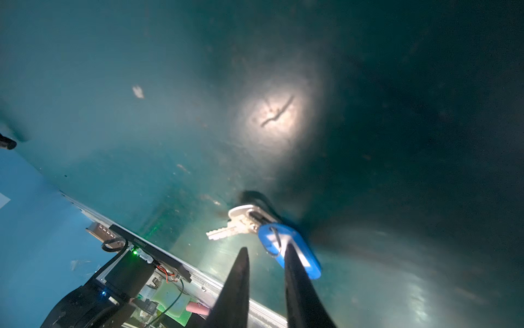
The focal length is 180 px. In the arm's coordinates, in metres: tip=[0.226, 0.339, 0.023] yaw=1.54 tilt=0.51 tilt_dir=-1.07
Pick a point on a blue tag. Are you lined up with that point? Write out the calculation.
Blue tag: at (268, 230)
Going straight down, the gripper lands at: (263, 249)
Offset right in the picture ≈ 0.001 m
Offset up in the picture ≈ 0.017 m
Picture right, in the arm's axes = (cos(yaw), sin(yaw)) = (cos(1.54), sin(1.54)) = (0.031, 1.000)
Picture up, in the arm's axes = (-sin(yaw), cos(yaw)) = (-1.000, 0.031)
Move = offset right · picture right + offset up · picture up = 0.001 · (0.031, 1.000) + 0.017 · (-1.000, 0.031) = (-0.017, 0.002) m
Goal = tip + move = (0.226, 0.339) + (-0.017, 0.002) = (0.209, 0.341) m
Distance to move = √((-0.017)² + 0.002²) = 0.017 m
Lined up (within 0.02 m)? 0.017 < 0.02, so yes
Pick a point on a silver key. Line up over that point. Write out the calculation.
Silver key: at (243, 223)
Going straight down, the gripper lands at: (263, 249)
Offset right in the picture ≈ -0.013 m
Offset up in the picture ≈ 0.010 m
Picture right, in the arm's axes = (cos(yaw), sin(yaw)) = (cos(1.54), sin(1.54)) = (0.031, 1.000)
Picture up, in the arm's axes = (-sin(yaw), cos(yaw)) = (-1.000, 0.031)
Move = offset right · picture right + offset up · picture up = -0.013 · (0.031, 1.000) + 0.010 · (-1.000, 0.031) = (-0.010, -0.013) m
Goal = tip + move = (0.226, 0.339) + (-0.010, -0.013) = (0.216, 0.326) m
Distance to move = √((-0.010)² + (-0.013)²) = 0.016 m
Lined up to begin with (within 0.02 m)? 0.016 < 0.02, so yes
